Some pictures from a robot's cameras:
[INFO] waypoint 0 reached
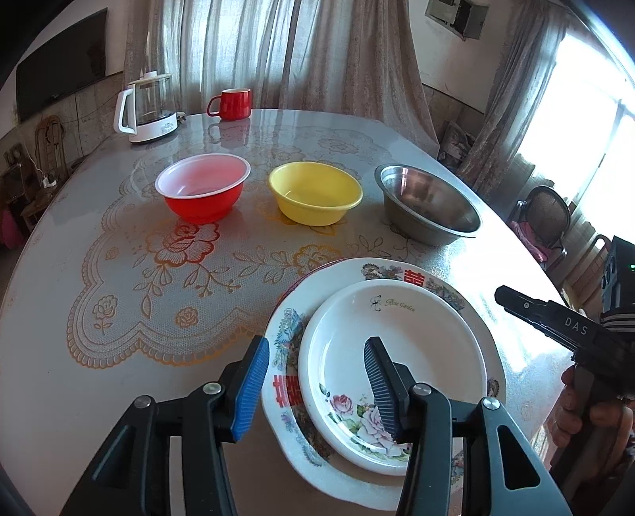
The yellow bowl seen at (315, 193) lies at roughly 324 millimetres from the camera.
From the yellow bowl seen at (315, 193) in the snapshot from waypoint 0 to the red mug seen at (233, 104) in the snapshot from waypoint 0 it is 439 millimetres.
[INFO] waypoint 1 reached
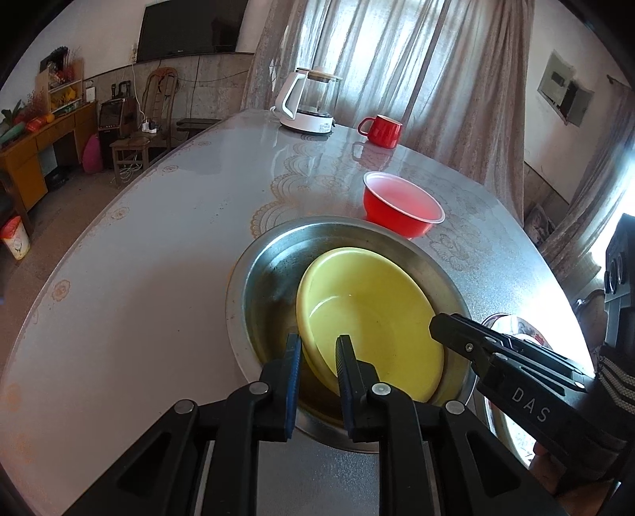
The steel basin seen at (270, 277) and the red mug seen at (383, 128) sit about 620 millimetres from each other.
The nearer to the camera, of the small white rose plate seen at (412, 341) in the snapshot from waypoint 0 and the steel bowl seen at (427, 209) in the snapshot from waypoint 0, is the small white rose plate.
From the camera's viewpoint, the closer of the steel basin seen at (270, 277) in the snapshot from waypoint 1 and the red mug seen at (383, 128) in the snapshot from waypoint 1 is the steel basin.
